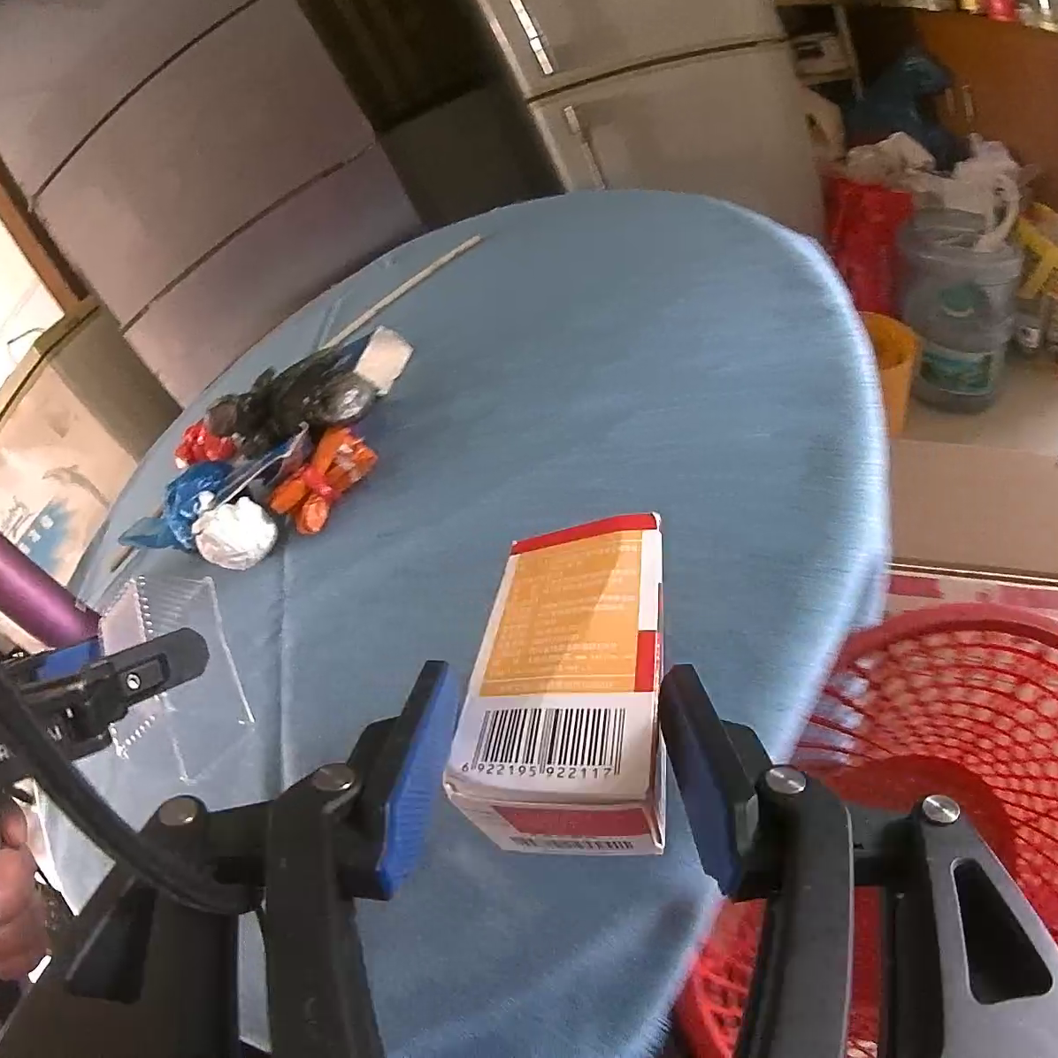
narrower than 29 millimeters, the cardboard box at 555,764?
(1) Yes
(2) No
-> (2) No
Which sits closer to the camera, the cardboard box at 555,764 or the fridge at 663,105, in this frame?
(1) the fridge
(2) the cardboard box
-> (2) the cardboard box
How far from the camera would you say the red basket is?
(1) 368 millimeters
(2) 202 millimeters
-> (2) 202 millimeters
